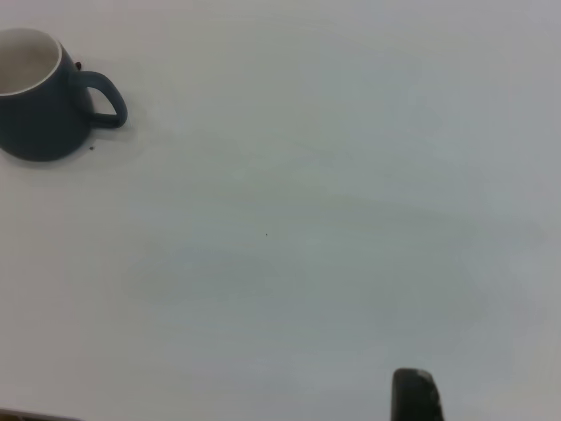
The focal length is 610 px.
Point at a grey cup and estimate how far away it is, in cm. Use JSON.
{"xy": [41, 94], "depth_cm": 49.6}
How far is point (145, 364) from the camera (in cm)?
47.3
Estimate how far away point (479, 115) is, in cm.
60.1
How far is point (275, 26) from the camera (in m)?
0.66
